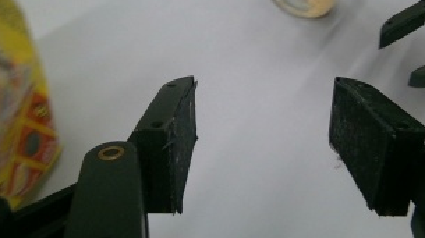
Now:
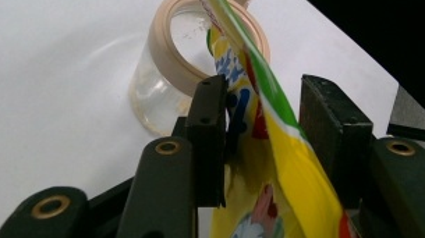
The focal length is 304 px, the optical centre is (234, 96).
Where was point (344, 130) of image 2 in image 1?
on the gripper
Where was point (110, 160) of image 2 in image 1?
[255, 24]
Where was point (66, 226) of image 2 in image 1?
on the gripper
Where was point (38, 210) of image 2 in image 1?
on the gripper
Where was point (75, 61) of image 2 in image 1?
out of view
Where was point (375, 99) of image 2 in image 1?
out of view
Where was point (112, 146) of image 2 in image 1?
[255, 15]
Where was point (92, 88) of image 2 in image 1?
out of view
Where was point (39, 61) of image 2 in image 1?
out of view
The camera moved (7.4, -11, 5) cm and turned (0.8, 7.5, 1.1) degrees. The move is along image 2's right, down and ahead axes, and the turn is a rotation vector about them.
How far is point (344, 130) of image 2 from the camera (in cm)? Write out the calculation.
In image 1: it moves with the camera, so can't triangulate
Depth by eye ≈ 7.7 cm
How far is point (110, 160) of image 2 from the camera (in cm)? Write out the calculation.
In image 1: (255, 24)
Lens distortion: small
With the camera's turn undone = (255, 24) rotated by (-0.8, -7.5, -1.1) degrees = (214, 28)
Parallax in y = 28 - 160 = -132 px
Pixels from centre = 28 - 96 = -68 px
Depth = (focal length × move down - pixels from centre × move ahead) / parallax = (304 × (-11) - (-68) × 5) / (-132) = (-3344 - (-340)) / (-132) = -3004 / (-132) = 22.8 cm
